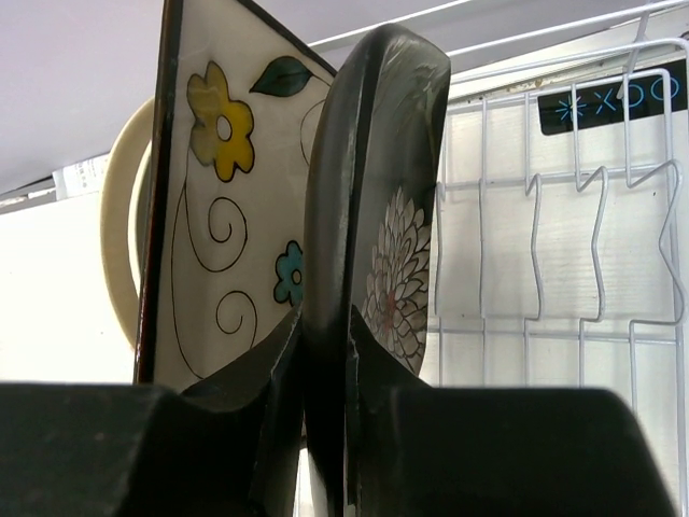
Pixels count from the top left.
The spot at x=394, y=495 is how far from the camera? 1.4 in.
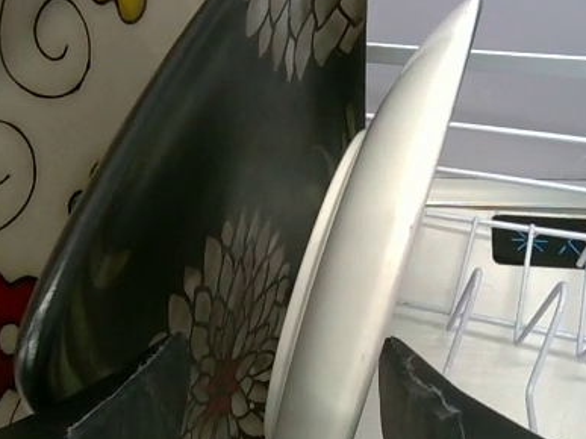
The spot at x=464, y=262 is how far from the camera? 13.0 in.
